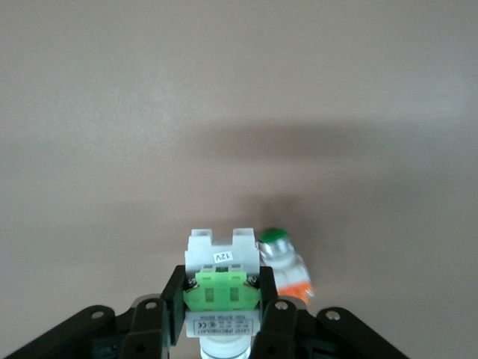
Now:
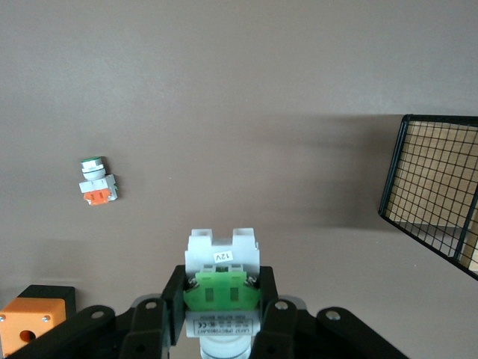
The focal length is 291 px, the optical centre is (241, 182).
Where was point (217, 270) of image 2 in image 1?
moved
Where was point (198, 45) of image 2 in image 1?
[434, 37]
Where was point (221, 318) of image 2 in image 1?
moved
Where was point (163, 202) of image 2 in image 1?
[373, 285]
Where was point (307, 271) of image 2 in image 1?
out of view
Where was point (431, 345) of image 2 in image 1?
out of view
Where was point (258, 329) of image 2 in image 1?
moved
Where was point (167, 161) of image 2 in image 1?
[382, 224]
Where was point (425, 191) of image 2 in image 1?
out of view
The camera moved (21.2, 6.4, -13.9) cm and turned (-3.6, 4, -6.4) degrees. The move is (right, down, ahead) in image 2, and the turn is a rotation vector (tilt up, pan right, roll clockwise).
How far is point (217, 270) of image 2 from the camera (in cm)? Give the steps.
Same point in image 1: it moved, so can't triangulate
Depth ≈ 14.4 cm
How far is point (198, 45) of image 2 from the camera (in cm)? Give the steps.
Same point in image 1: (434, 37)
Lens distortion: small
Corrected for the turn = (434, 37) rotated by (3.6, -4, 6.4) degrees = (427, 42)
Parallax in x = 427 − 198 = 229 px
Pixels from centre = 427 − 241 = 186 px
Depth = (focal length × move right − pixels from centre × move ahead) ÷ parallax = (291 × 21.2 − 186 × (-13.9)) ÷ 229 = (6169.2 − (-2585.4)) ÷ 229 = 8754.6 ÷ 229 = 38.2 cm
